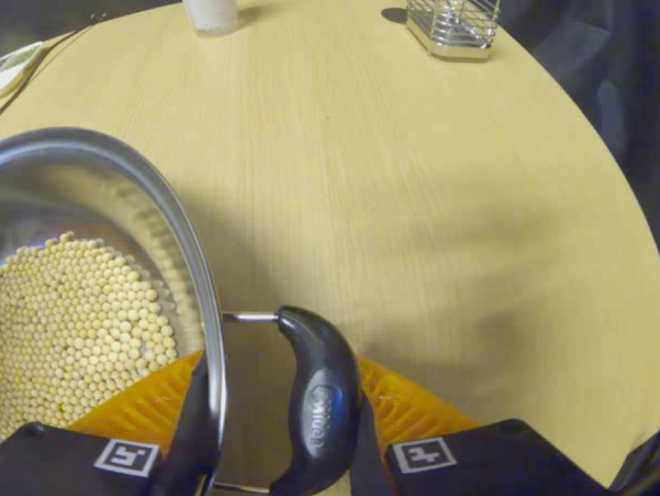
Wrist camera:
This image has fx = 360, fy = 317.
Prompt: Pick the nearer of the spot at (323, 141) and the spot at (316, 266). Answer in a sentence.
Response: Of the two, the spot at (323, 141) and the spot at (316, 266), the one nearest the camera is the spot at (316, 266).

Prompt: From the camera's viewpoint, is the spot at (142, 429) closer in than the spot at (442, 11)? Return a boolean.
Response: True

Prompt: The spot at (268, 406): less than 400 millimeters from camera? Return a boolean.
Response: True

Prompt: Is the spot at (516, 344) more distant from the camera than 87 millimeters? Return a boolean.
Response: True

